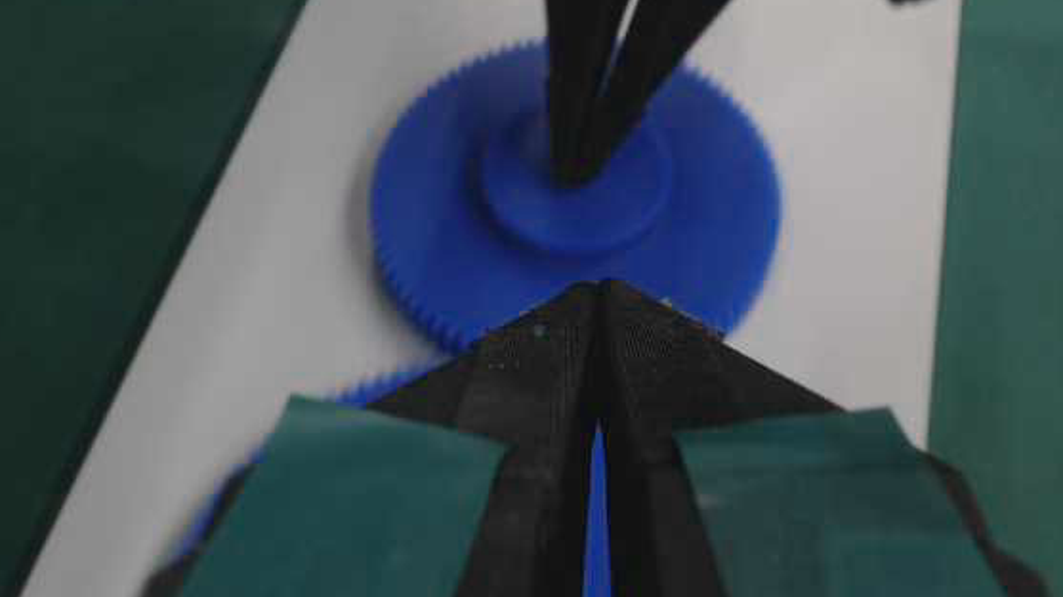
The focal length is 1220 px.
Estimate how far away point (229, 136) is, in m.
0.395
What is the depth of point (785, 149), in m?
0.384
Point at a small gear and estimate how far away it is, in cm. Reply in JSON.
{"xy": [733, 205], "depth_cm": 36.0}
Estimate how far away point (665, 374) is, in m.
0.106
